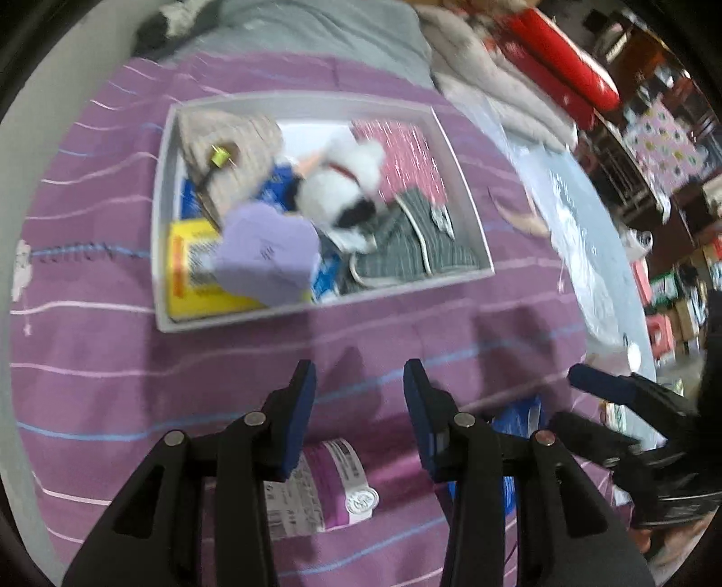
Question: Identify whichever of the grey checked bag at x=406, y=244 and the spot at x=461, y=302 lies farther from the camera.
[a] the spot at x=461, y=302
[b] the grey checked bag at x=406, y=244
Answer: [a] the spot at x=461, y=302

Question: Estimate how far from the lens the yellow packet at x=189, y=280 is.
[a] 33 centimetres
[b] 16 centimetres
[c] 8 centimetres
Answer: [b] 16 centimetres

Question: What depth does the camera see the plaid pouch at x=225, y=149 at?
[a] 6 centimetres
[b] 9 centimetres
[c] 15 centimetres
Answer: [c] 15 centimetres

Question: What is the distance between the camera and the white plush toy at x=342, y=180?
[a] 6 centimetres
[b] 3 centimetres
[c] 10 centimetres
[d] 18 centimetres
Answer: [d] 18 centimetres

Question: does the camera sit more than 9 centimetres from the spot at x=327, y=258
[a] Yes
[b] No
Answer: [a] Yes

